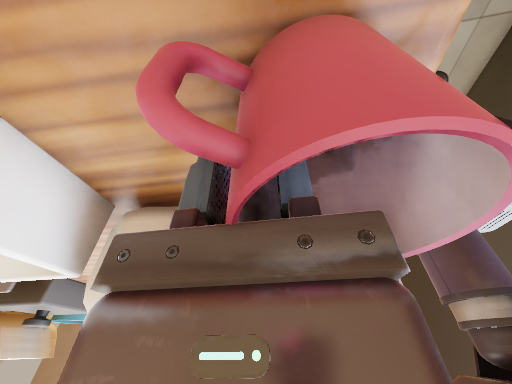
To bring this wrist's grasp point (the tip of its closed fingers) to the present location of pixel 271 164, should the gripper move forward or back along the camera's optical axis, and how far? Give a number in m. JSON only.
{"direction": "back", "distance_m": 0.080}

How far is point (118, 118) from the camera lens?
5.47 inches

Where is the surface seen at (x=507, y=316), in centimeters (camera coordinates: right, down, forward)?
(54.7, 27.1, 44.4)

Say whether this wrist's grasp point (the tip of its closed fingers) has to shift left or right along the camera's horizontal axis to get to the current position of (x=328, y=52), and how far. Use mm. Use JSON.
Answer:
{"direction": "right", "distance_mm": 26}

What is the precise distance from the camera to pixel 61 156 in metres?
0.165

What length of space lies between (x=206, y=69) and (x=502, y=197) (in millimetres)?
113

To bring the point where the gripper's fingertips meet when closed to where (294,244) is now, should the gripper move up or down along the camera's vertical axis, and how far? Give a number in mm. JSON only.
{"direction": "down", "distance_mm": 39}

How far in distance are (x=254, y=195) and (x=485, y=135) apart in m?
0.087

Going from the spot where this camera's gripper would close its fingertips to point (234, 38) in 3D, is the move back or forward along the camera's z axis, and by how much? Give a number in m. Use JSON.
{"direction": "back", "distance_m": 0.025}

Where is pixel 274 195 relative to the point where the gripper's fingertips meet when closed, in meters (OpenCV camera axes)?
(0.015, 0.025, 0.000)

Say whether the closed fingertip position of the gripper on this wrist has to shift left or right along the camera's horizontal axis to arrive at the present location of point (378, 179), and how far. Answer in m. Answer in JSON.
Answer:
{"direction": "right", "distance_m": 0.075}

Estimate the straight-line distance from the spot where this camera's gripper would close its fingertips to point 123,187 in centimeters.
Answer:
14.4

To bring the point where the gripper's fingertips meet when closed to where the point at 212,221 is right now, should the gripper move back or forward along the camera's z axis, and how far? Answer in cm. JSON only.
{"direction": "back", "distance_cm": 3.8}

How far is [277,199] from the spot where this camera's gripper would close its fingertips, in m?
0.032

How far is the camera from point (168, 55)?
6.8cm

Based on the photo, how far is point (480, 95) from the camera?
33.94 inches

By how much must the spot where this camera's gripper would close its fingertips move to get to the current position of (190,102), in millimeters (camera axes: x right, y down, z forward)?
(-39, -34, 1)

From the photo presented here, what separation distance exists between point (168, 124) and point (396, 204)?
4.44 inches

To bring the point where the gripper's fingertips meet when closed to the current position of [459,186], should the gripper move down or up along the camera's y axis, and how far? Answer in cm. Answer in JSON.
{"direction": "down", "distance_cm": 2.1}

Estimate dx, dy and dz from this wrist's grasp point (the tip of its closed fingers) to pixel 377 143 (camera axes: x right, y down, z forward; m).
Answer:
(0.078, -0.007, -0.003)
